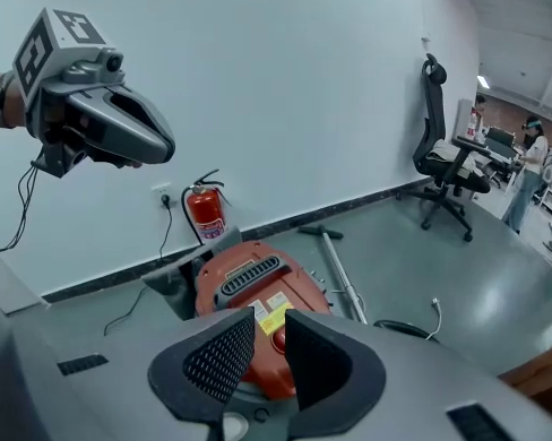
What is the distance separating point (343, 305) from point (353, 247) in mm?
371

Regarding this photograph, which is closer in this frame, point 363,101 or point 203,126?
point 203,126

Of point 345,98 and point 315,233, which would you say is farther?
point 315,233

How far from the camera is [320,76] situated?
24.83 inches

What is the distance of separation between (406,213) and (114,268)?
6.468 feet

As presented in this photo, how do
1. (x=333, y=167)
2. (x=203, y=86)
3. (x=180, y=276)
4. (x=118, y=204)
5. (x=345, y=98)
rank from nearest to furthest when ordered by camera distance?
(x=180, y=276)
(x=203, y=86)
(x=118, y=204)
(x=345, y=98)
(x=333, y=167)

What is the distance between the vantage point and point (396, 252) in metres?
0.858

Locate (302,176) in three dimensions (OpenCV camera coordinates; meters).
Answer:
(0.141, -0.230, 0.888)

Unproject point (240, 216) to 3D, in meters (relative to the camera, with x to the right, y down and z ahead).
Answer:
(-0.182, -0.020, 0.863)

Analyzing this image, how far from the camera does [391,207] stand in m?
1.230

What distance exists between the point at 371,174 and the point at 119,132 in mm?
1302

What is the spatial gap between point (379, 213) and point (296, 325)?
1.333 metres

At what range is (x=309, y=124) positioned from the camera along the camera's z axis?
0.744 metres

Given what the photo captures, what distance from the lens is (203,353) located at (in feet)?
0.206

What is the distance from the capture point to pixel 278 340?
21.1 centimetres

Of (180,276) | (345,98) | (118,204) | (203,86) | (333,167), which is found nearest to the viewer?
(180,276)

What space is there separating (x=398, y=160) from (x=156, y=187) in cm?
157.8

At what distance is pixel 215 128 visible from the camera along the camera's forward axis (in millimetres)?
601

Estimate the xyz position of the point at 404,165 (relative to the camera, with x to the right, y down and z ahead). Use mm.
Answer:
(1070, -459, 1213)

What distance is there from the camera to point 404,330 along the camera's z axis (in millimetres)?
491

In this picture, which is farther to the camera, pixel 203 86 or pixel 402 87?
pixel 402 87

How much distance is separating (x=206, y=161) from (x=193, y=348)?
710 millimetres

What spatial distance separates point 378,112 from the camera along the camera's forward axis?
0.844 meters
